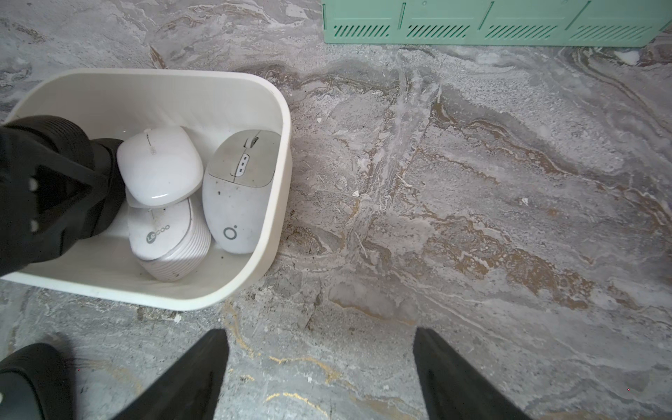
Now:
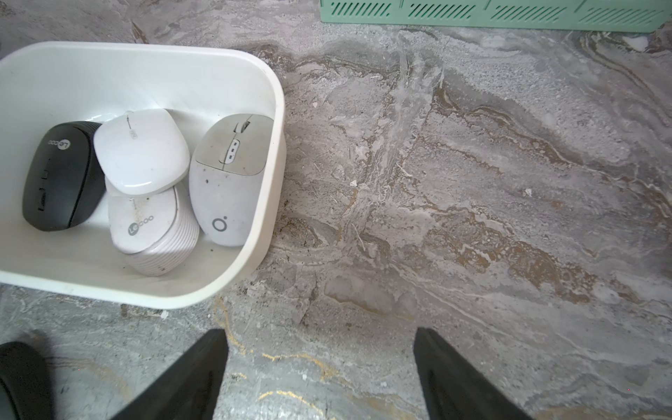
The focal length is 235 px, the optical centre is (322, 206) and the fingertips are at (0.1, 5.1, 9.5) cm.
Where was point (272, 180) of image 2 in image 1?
[280, 191]
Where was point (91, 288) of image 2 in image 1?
[110, 290]
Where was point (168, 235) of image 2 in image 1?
[183, 243]
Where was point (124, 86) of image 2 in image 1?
[144, 106]
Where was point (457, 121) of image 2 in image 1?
[454, 133]
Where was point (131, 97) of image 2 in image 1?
[150, 116]
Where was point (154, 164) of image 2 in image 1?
[171, 178]
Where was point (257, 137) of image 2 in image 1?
[265, 151]
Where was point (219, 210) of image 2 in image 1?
[230, 219]
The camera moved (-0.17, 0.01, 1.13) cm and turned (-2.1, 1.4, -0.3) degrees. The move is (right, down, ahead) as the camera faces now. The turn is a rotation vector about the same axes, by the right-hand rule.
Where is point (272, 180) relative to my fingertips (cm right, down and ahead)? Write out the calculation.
Same point in image 1: (280, 191)
Lens distortion: small
With the camera's turn undone = (280, 191) rotated by (2.1, -1.4, 0.3) degrees = (274, 182)
Shift in x = 274 - 272 = 2 px, too small to triangulate
Depth by eye ≈ 14.5 cm
Right of the camera = (x - centre x) * depth / focal length = (272 - 322) * 14.5 / 235 = -3.1 cm
Down from the camera = (y - centre y) * depth / focal length = (180 - 206) * 14.5 / 235 = -1.6 cm
From the fingertips = (right, down, depth) - fingertips = (-3.1, -1.6, 14.5) - (0.1, 5.1, 9.5) = (-3.2, -6.7, 5.0) cm
Is that point where the fingertips would close? no
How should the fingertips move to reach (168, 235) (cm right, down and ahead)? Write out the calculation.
Same point in image 1: (183, 243)
Lens distortion: small
With the camera's turn undone = (183, 243) rotated by (2.1, -1.4, 0.3) degrees = (176, 234)
Shift in x = 176 - 168 = 8 px, too small to triangulate
Depth by eye ≈ 18.1 cm
Right of the camera = (x - centre x) * depth / focal length = (168 - 322) * 18.1 / 235 = -11.9 cm
Down from the camera = (y - centre y) * depth / focal length = (235 - 206) * 18.1 / 235 = 2.2 cm
From the fingertips = (right, down, depth) - fingertips = (-11.9, 2.2, 18.1) - (0.1, 5.1, 9.5) = (-12.0, -2.9, 8.6) cm
Is that point where the fingertips would close? no
